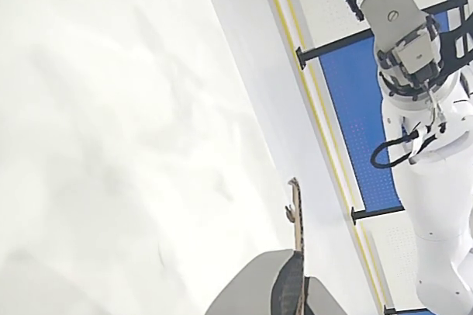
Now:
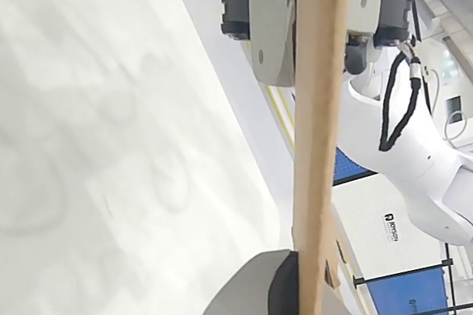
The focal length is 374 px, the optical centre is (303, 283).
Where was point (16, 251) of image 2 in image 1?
[91, 295]
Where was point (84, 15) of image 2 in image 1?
[157, 103]
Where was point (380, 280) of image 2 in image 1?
[411, 312]
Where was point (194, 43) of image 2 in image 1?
[245, 108]
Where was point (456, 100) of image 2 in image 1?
out of view
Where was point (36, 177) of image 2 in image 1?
[110, 238]
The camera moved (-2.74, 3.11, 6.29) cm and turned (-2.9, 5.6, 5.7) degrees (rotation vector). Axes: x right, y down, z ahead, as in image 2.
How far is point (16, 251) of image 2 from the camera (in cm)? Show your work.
Match in image 1: (91, 295)
Lens distortion: too large to triangulate
Estimated depth ≈ 20.4 cm
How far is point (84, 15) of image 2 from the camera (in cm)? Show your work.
Match in image 1: (157, 103)
Lens distortion: too large to triangulate
Estimated depth ≈ 28.7 cm
